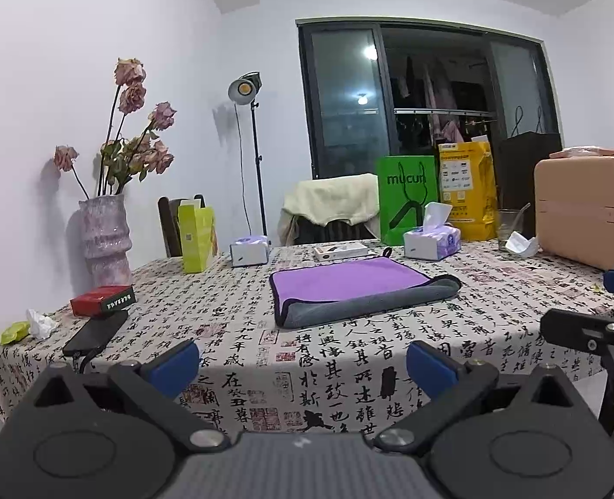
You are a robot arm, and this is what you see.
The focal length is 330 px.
closer to camera: the grey underside at column 353, row 307 or the green bag at column 407, row 199?
A: the grey underside B: the green bag
A
what is distance of the red box at column 102, row 299 to the camera
A: 111.3 centimeters B: 36.1 centimeters C: 76.5 centimeters D: 52.5 centimeters
D
How far from the camera would you say the printed cloth at column 349, row 356 is?
A: 15.2 centimeters B: 34.6 centimeters C: 22.9 centimeters
B
how far away is pixel column 306, row 158 from the camera in this shot
A: 758.2 centimeters B: 233.6 centimeters C: 420.9 centimeters
B
closer to camera: the yellow-green carton at column 196, row 245 or the black phone at column 96, row 332?
A: the black phone B: the yellow-green carton
A
what is distance between the red box at column 102, row 299 and the grey underside at column 353, row 307
A: 45.8 centimeters B: 93.5 centimeters C: 388.7 centimeters D: 190.6 centimeters
A
Tell me if pixel column 448, row 303 is farther away than pixel column 521, row 316.
A: Yes B: No
A
Which of pixel column 355, row 444 or pixel column 177, row 242 is the shorter distance from the camera?
A: pixel column 355, row 444 B: pixel column 177, row 242
A
